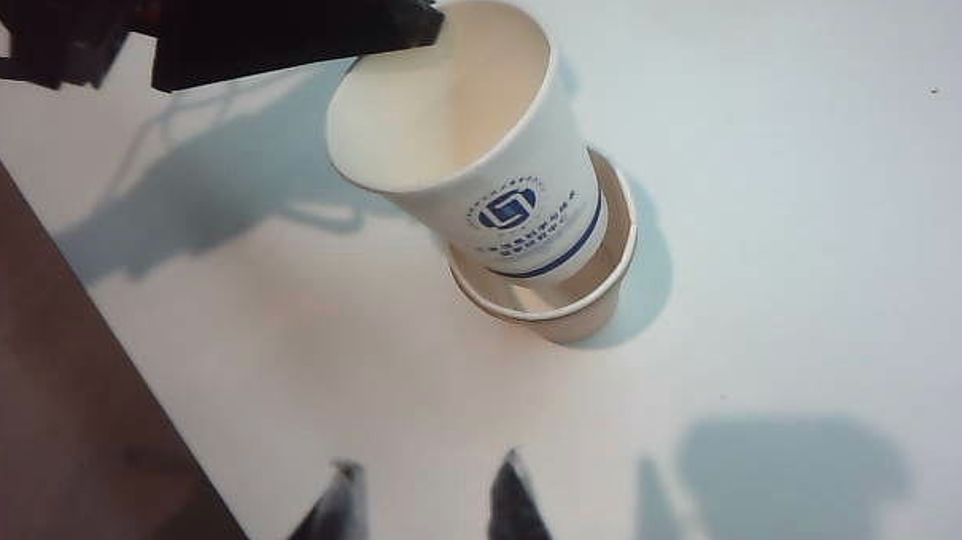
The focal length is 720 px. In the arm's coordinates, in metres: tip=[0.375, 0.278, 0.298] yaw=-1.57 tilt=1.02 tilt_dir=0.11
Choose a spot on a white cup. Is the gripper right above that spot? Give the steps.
White cup: pixel (457, 126)
Going straight down, the gripper lands at: (582, 522)
Gap right in the picture ≈ -0.029 m
Gap up in the picture ≈ 0.121 m
Picture right, in the arm's axes = (cos(yaw), sin(yaw)) = (cos(-1.57), sin(-1.57)) = (0.001, -1.000)
Picture up, in the arm's axes = (-sin(yaw), cos(yaw)) = (1.000, 0.001)
Move = gap right × picture right + gap up × picture up = -0.029 × (0.001, -1.000) + 0.121 × (1.000, 0.001) = (0.121, 0.029) m
Target = tip + move = (0.375, 0.278) + (0.121, 0.029) = (0.496, 0.307) m
Length of the move = √(0.121² + 0.029²) = 0.124 m
Lined up (within 0.02 m)? 0.124 ≥ 0.02, so no
